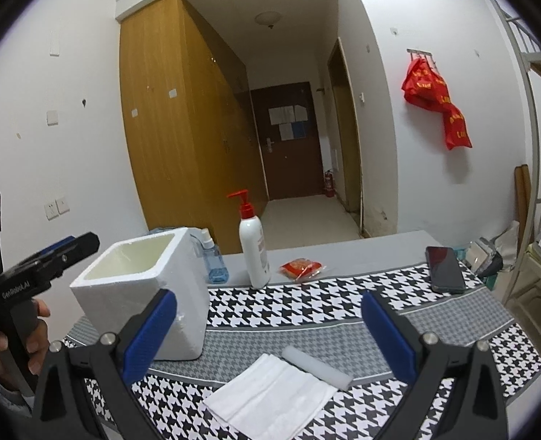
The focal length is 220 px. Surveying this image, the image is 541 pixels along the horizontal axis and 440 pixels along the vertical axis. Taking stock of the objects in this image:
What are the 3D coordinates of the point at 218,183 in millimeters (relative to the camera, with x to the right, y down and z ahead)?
(-428, -300, 1764)

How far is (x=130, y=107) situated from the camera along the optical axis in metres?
1.28

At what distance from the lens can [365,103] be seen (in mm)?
1463

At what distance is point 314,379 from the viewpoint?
0.22 meters

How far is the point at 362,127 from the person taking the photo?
168.3 cm

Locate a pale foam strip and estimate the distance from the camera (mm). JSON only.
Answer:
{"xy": [317, 367], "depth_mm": 236}

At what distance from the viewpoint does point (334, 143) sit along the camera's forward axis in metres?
3.12

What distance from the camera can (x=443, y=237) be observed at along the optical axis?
1.25 m

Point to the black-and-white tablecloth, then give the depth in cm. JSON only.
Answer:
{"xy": [304, 307], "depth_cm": 36.9}

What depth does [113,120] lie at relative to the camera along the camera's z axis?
3.991 feet

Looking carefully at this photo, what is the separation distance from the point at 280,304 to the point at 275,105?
375.9 centimetres

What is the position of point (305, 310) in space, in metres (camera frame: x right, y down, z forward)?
(0.062, 0.158, 0.361)

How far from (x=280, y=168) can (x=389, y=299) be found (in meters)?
3.68

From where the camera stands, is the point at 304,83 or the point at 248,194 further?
the point at 304,83

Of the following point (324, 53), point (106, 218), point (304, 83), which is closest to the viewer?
point (106, 218)

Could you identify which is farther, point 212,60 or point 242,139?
point 242,139

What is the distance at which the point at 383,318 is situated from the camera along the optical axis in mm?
82

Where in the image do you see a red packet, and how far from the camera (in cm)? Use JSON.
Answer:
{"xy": [300, 269], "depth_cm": 44.6}

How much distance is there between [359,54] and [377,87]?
0.39m

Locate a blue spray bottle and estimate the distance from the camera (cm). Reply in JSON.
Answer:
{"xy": [214, 260], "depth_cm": 47.2}

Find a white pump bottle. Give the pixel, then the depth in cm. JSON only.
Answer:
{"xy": [253, 251], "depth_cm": 41.7}

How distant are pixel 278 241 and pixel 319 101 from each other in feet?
8.49

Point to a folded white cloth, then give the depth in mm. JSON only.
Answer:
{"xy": [271, 397], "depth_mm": 209}
